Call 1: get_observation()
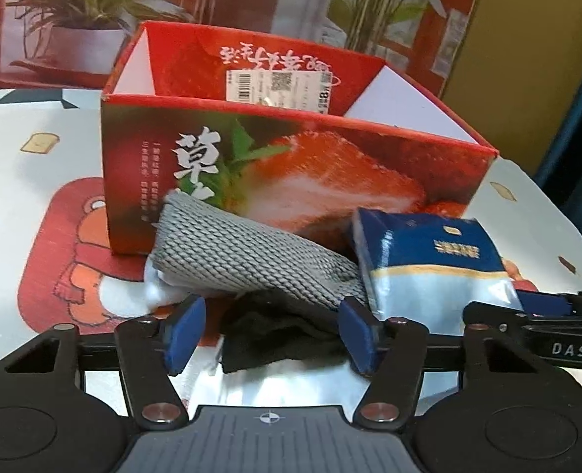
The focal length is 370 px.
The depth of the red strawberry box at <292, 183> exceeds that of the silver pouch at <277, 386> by 3.8 centimeters.
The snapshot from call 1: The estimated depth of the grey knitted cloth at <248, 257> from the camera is 20.7 centimeters.
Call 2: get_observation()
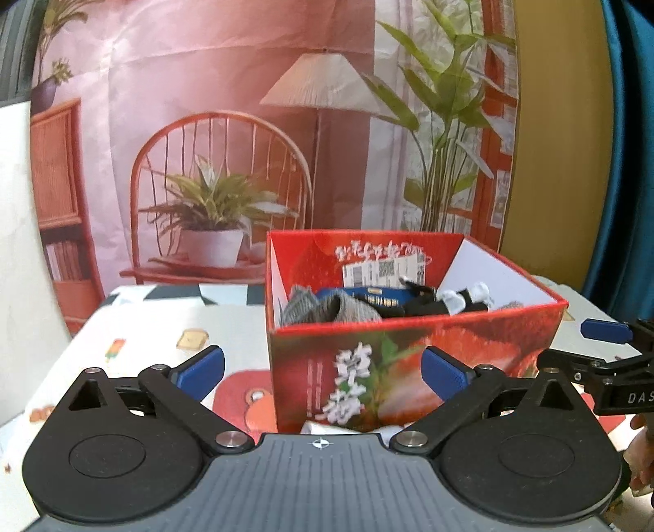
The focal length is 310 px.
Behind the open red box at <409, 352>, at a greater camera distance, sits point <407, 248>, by 22.2 centimeters.
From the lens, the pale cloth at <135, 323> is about 41.2 centimeters away.
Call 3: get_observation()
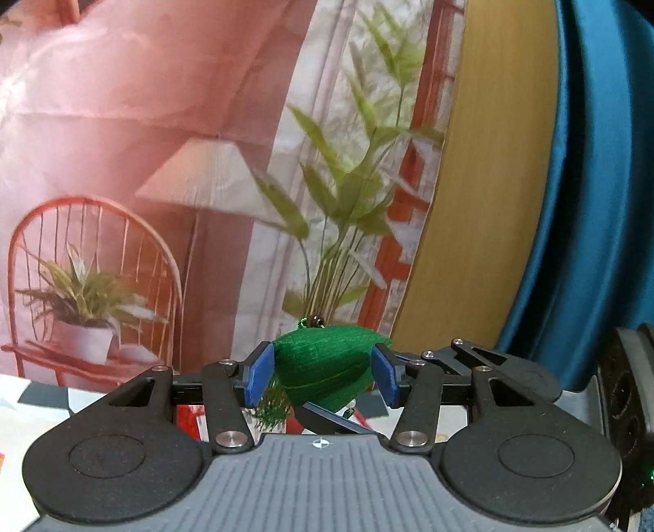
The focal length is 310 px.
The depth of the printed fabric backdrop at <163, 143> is 46.4 centimeters.
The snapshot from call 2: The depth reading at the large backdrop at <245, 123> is 57.4 centimeters.
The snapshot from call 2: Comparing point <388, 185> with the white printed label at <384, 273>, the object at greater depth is point <388, 185>.
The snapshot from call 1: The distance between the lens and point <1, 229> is 24.5 centimeters.
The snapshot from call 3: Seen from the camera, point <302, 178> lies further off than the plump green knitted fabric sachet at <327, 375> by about 42.8 centimeters.
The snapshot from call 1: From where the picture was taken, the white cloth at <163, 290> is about 22.2 centimeters away.
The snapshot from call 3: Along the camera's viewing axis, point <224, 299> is 60.6 centimeters out.
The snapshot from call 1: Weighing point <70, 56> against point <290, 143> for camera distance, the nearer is point <290, 143>.
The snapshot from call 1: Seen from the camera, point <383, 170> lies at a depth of 26.2 centimeters.
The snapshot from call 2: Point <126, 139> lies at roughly 55.0 centimeters from the camera.
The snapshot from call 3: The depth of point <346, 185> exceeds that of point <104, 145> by 19.3 centimeters.
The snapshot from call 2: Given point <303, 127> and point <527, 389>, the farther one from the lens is point <303, 127>.
